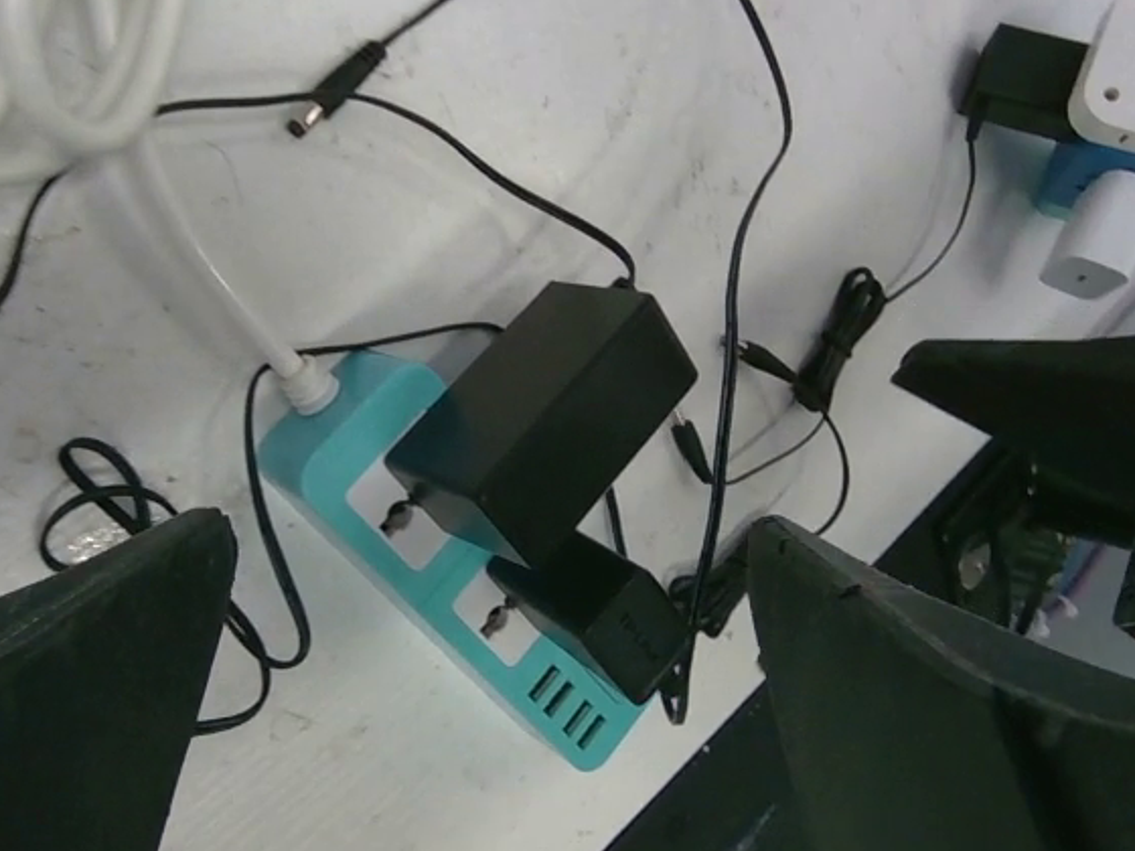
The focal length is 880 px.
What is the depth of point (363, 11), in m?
0.238
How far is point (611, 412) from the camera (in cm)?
21.7
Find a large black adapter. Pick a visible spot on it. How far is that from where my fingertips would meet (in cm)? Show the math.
Where the fingertips would meet: at (487, 530), depth ~ 14.9 cm
Large black adapter: at (507, 460), depth ~ 20.2 cm
Ahead = object depth - fingertip depth = 20.2 - 14.9 = 5.3 cm
Right of the fingertips ~ 0.3 cm
Down from the fingertips ~ -1.0 cm
Straight-line distance = sqrt(ahead**2 + right**2 + down**2) = sqrt(5.3**2 + 0.3**2 + (-1.0)**2) = 5.4 cm
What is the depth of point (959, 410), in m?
0.237
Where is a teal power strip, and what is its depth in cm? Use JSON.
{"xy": [323, 450], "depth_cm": 22.2}
